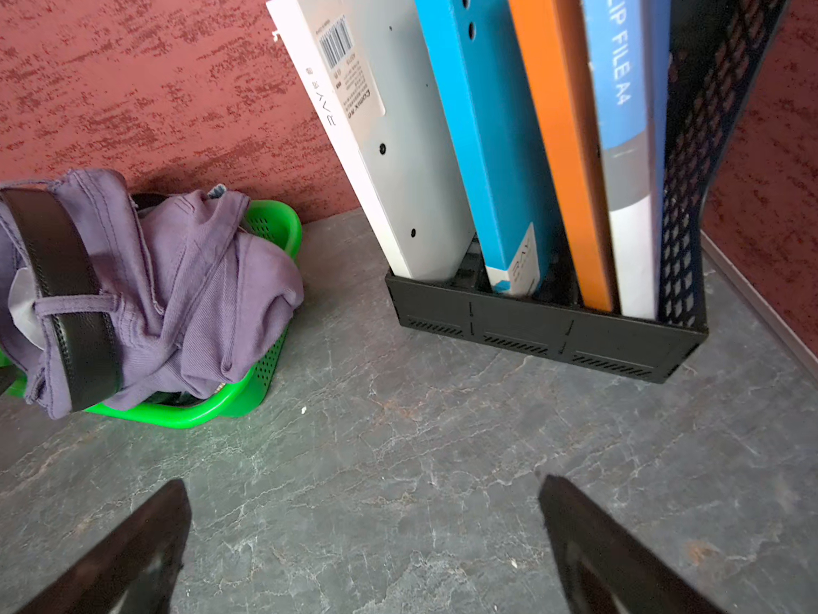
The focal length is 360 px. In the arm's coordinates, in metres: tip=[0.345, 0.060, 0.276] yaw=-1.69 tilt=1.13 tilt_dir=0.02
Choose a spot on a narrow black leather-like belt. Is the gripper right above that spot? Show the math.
Narrow black leather-like belt: pixel (58, 252)
Spot straight below the gripper: (454, 565)
Gap right in the image ≈ -0.257 m
Gap up in the image ≈ 0.176 m
Image right, in the arm's axes = (cos(yaw), sin(yaw)) = (cos(-1.69), sin(-1.69)) = (-0.119, -0.993)
Image up, in the arm's axes = (-sin(yaw), cos(yaw)) = (0.993, -0.119)
Move = gap right * image right + gap up * image up = -0.257 * (-0.119, -0.993) + 0.176 * (0.993, -0.119) = (0.205, 0.234) m
Target = tip + move = (0.345, 0.060) + (0.205, 0.234) = (0.550, 0.294) m
Distance to move = sqrt(0.205^2 + 0.234^2) = 0.311 m
Lined up (within 0.02 m)? 0.311 >= 0.02, so no
